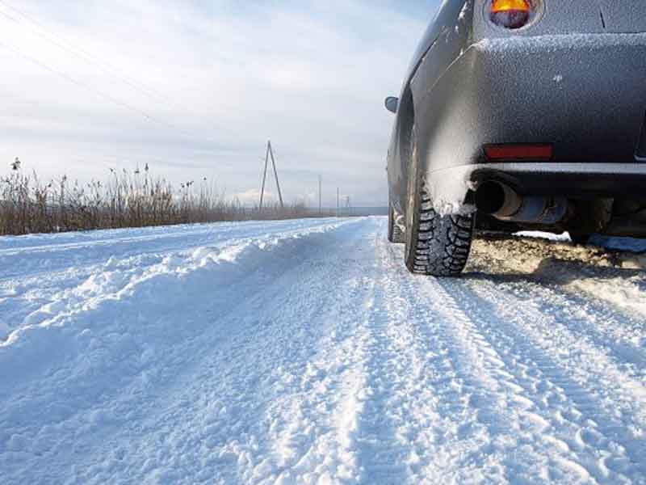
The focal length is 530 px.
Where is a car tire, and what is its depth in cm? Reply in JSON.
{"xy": [434, 229], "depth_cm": 155.4}
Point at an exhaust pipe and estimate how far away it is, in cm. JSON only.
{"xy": [519, 205], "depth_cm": 148.9}
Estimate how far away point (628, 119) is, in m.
1.102
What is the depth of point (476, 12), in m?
1.169
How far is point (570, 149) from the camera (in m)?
1.151
